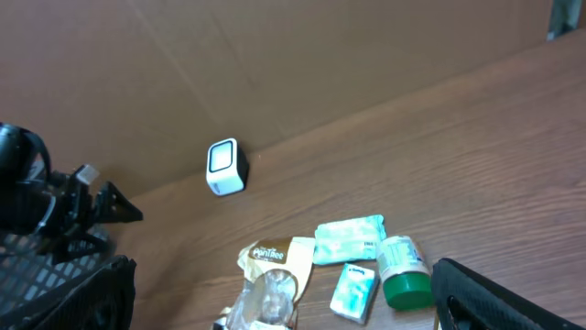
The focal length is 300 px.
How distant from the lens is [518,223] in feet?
1.414

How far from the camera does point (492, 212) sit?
0.458 m

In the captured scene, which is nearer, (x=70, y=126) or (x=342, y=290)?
(x=342, y=290)

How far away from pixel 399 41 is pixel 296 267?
528 millimetres

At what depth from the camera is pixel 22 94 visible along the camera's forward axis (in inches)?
29.50

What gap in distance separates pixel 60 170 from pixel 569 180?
1.231 m

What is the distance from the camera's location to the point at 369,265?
48.4 cm

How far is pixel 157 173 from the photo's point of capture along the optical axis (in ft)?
3.041

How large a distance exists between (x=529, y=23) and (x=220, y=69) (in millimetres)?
691

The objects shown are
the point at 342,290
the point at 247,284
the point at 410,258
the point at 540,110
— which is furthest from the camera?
the point at 540,110

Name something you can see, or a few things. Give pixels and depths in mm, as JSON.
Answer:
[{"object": "scanner", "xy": [224, 167], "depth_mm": 741}, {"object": "pouch", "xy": [270, 267], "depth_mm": 515}, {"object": "brown wall", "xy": [276, 64], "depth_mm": 695}]

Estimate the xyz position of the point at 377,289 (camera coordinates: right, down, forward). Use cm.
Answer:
(13.3, 19.2, 45.2)

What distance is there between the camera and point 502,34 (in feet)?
2.131

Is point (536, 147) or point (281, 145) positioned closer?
point (536, 147)

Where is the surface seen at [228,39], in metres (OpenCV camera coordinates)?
(-0.138, -0.275, 0.659)

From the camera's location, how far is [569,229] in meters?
0.399

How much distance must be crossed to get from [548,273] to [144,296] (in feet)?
2.368

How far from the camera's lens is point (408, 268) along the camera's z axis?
0.390 m
